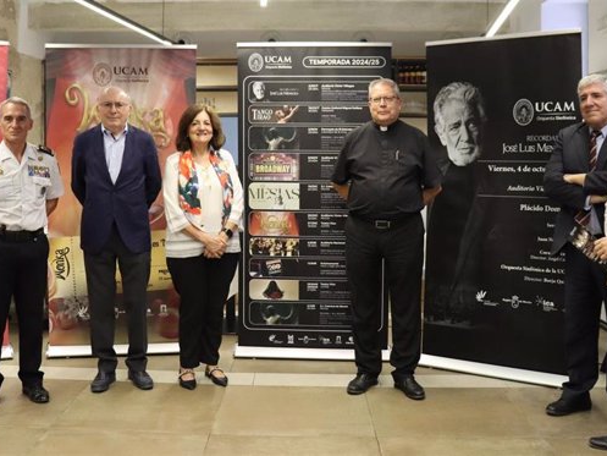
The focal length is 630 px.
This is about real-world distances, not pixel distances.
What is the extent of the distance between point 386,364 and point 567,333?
1337 mm

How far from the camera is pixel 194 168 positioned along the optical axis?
3.76 metres

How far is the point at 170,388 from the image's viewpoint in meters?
3.85

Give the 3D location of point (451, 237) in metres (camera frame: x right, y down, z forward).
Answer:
(0.95, 0.06, 4.11)

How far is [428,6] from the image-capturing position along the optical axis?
24.7ft

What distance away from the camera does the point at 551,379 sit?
3.91 m

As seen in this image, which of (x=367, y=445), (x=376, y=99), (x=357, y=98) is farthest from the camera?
(x=357, y=98)

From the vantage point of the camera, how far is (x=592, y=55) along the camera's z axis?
19.0 ft

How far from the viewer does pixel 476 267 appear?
405 centimetres

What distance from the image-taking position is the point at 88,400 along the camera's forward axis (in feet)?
11.8

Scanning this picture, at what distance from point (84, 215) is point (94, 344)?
0.79 meters

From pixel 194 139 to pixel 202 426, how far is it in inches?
64.0

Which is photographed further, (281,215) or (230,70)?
(230,70)

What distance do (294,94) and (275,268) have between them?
1229mm

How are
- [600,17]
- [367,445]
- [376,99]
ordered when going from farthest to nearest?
[600,17], [376,99], [367,445]

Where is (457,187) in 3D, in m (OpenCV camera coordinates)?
(0.98, -0.26, 4.06)

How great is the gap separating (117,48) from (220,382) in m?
2.41

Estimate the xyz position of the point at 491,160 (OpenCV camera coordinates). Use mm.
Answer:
(1163, -415, 3946)

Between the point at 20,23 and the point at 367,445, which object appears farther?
the point at 20,23

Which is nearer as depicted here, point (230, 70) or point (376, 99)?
point (376, 99)

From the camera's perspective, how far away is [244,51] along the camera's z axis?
444cm

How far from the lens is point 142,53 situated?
14.6 feet

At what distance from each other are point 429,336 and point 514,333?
562 mm
